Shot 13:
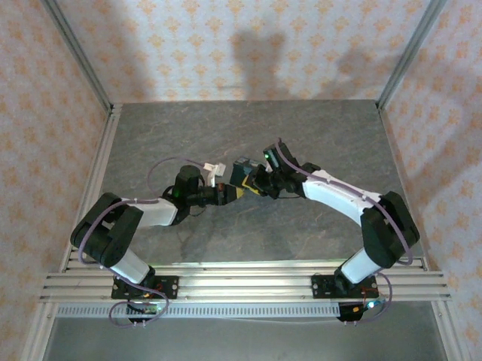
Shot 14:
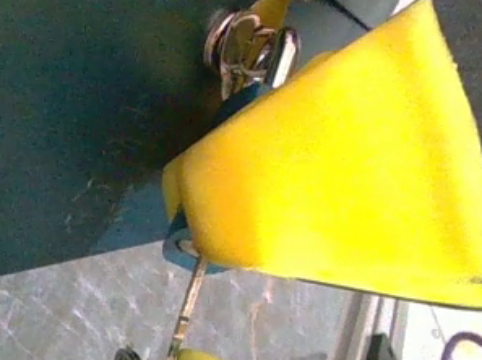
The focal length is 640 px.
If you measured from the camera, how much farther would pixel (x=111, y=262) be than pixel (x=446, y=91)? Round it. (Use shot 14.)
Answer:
17 centimeters
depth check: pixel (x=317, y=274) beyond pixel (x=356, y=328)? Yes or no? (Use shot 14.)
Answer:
no
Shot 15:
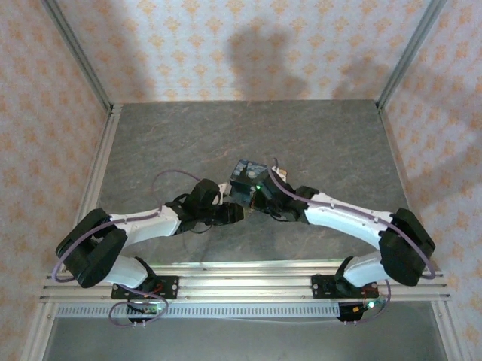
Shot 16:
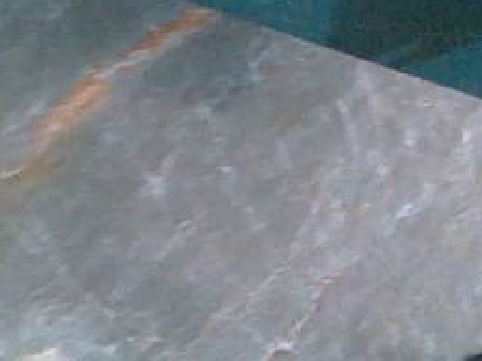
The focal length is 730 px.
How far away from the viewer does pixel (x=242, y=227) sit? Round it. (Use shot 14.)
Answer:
9 centimeters
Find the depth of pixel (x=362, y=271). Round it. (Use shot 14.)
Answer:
8 centimeters
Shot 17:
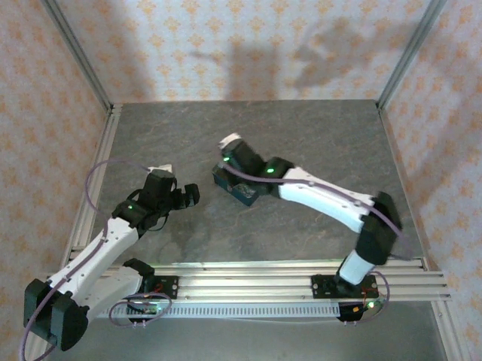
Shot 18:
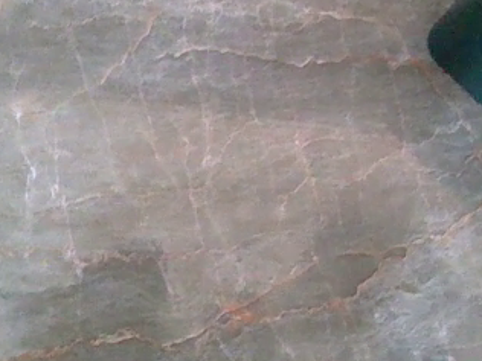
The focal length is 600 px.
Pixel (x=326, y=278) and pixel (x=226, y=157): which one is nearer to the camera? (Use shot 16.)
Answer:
pixel (x=226, y=157)
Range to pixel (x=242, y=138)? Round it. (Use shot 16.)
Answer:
17 centimeters
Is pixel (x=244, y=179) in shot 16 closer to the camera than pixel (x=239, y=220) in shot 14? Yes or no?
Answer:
no
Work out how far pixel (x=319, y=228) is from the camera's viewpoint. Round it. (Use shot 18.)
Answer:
23 centimeters
